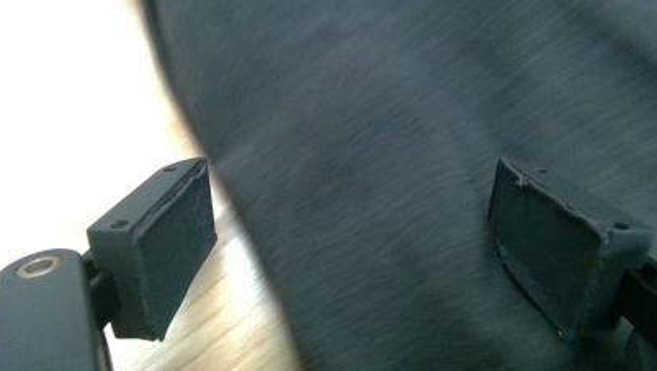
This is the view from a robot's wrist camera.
What distance separates pixel (651, 151) from the camera? Round it. About 5 in.
At what distance from the camera does the cloth at pixel (391, 134) appear? Round it. Its depth is about 5 in.
Please determine whether pixel (200, 317) is closer to the camera than pixel (649, 18). Yes
Estimate the camera's range to pixel (386, 110). Round it. I'd estimate 5 in.
